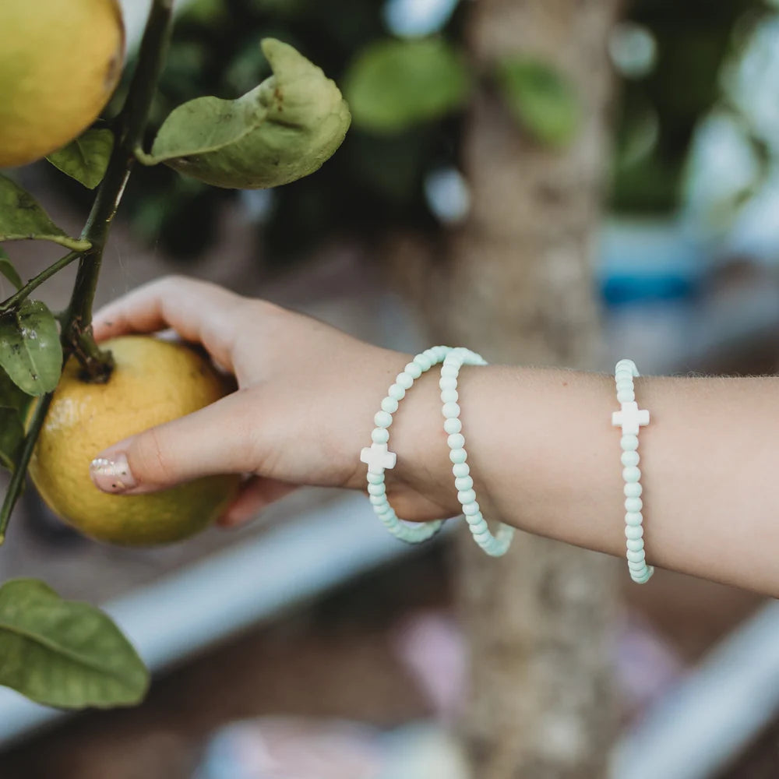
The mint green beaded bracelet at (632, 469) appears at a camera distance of 14.6 inches.
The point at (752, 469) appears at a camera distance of 14.5 inches.
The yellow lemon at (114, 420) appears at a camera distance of 15.1 inches.
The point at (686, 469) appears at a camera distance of 14.7 inches.
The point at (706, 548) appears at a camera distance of 14.8 inches.
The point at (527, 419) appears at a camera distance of 15.1 inches.
